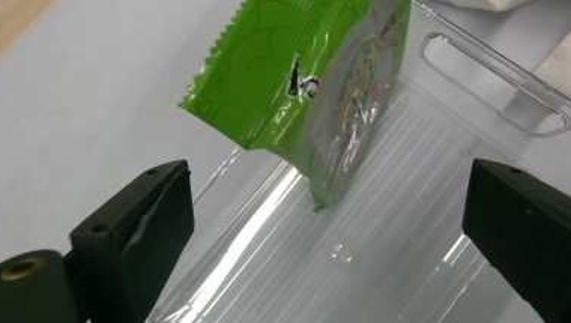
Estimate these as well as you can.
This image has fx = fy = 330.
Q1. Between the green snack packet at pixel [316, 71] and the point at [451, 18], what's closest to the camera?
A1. the green snack packet at pixel [316, 71]

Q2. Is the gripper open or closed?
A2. The gripper is open, with a wide gap between its two black fingers.

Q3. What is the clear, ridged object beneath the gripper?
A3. It is a transparent plastic tray or bin with a cut-out handle.

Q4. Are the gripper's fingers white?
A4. No, they are black.

